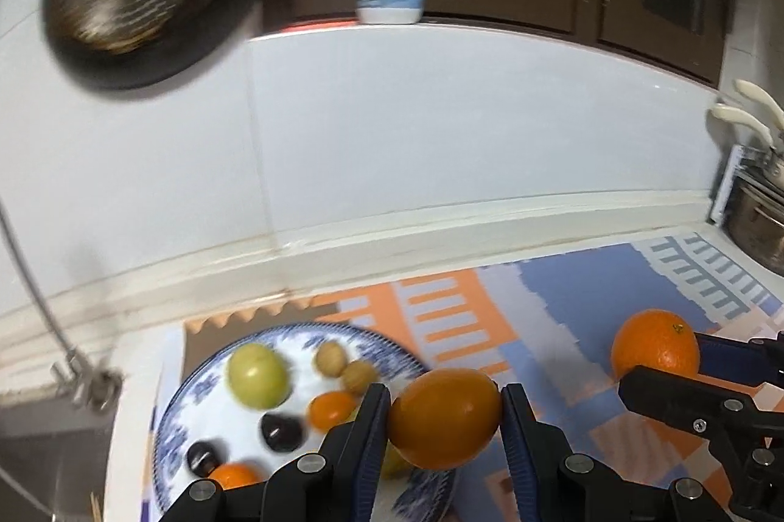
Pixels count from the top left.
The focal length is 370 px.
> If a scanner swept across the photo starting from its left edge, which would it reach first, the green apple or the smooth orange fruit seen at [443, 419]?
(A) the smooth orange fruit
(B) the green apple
B
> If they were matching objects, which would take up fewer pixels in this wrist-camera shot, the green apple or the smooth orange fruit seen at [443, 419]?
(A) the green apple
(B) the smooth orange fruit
A
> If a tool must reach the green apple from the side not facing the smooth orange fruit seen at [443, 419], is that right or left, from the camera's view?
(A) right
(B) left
B
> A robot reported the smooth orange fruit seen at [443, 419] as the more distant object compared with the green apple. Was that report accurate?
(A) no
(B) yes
A
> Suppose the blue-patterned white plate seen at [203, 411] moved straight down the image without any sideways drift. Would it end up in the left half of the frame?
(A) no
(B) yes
B
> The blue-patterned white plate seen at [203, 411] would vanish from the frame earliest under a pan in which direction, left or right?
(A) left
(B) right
B
